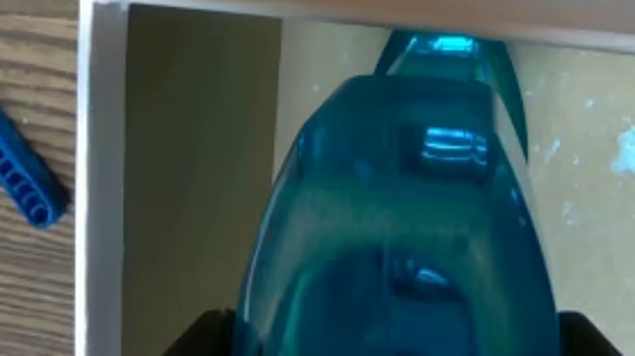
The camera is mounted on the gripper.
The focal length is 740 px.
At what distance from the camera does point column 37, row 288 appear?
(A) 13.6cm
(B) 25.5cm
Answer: (B) 25.5cm
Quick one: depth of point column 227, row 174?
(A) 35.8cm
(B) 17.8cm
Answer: (B) 17.8cm
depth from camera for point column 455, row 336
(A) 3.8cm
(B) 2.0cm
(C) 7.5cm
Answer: (C) 7.5cm
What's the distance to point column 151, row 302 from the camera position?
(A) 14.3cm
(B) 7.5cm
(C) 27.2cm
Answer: (A) 14.3cm
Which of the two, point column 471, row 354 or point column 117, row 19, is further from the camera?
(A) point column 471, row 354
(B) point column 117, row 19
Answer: (B) point column 117, row 19
